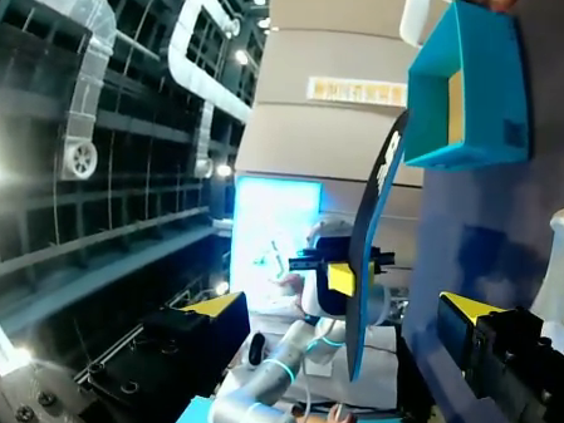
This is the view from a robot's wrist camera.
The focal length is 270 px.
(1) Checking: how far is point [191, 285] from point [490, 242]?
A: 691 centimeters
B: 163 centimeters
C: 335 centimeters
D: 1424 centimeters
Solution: A
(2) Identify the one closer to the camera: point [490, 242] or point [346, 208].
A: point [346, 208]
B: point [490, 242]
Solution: B
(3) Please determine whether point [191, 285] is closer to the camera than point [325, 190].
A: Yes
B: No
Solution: B
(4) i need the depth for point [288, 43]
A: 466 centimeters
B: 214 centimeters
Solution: B
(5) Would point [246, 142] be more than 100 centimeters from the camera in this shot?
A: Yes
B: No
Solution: A
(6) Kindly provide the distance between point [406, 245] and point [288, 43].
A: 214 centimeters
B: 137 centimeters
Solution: A
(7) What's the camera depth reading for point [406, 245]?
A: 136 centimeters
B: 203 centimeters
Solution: B
